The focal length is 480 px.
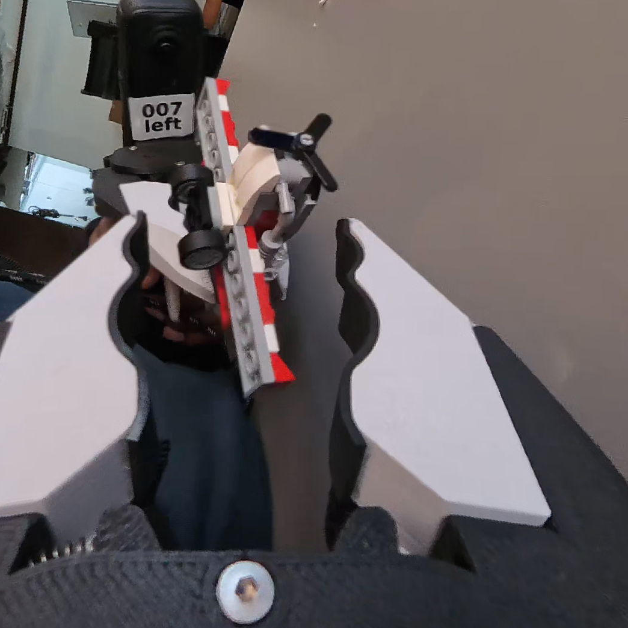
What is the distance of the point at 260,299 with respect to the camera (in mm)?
135

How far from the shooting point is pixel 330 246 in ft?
0.794

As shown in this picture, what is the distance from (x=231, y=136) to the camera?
0.157 meters

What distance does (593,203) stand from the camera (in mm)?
128

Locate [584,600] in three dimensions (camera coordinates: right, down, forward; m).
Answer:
(0.029, 0.031, 0.063)

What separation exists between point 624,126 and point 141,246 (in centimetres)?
12.2

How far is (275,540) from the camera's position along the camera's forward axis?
0.773 feet

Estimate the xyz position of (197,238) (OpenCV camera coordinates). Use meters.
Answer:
(-0.036, -0.023, 0.140)

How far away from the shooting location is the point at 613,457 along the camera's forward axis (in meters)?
0.116

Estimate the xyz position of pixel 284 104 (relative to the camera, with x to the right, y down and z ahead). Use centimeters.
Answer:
(-2.5, -15.6, 34.1)

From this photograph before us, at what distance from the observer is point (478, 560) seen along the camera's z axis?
0.212 ft

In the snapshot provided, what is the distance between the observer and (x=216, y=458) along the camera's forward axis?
25.4 centimetres

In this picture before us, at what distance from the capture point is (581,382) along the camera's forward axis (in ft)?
0.408
